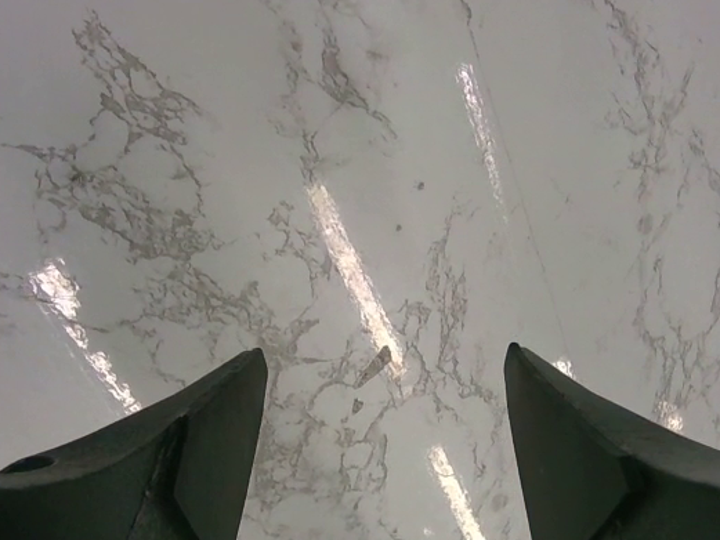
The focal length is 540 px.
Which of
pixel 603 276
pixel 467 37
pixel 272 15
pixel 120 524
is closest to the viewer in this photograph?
pixel 120 524

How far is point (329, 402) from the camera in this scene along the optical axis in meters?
0.267

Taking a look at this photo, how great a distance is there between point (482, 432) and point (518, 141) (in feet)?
0.540

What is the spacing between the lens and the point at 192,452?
9.5cm

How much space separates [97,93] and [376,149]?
0.114m

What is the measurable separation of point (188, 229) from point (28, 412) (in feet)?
0.312

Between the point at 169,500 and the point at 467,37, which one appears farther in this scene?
the point at 467,37

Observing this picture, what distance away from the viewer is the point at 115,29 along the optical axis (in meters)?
0.204

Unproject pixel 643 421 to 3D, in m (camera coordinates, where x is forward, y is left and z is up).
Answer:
(0.090, -0.049, -0.026)

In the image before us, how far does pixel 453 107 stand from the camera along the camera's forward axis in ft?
0.857

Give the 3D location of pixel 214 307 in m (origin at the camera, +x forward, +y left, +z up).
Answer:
(0.237, 0.062, -0.016)

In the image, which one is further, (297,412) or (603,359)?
(603,359)

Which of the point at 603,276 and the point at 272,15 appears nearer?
the point at 272,15

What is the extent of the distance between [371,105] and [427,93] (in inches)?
1.16

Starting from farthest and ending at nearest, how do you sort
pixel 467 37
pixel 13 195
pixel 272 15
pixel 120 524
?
pixel 467 37 > pixel 272 15 > pixel 13 195 > pixel 120 524

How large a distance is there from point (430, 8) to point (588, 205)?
14.0cm

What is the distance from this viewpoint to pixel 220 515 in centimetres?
11.0

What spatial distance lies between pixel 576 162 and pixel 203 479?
26.5 cm

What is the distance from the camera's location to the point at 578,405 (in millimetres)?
97

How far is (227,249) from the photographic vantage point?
23.4 cm

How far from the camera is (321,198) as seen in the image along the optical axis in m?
0.245

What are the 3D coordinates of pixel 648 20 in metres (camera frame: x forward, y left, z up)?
(0.296, -0.160, 0.139)

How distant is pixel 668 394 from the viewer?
0.368m
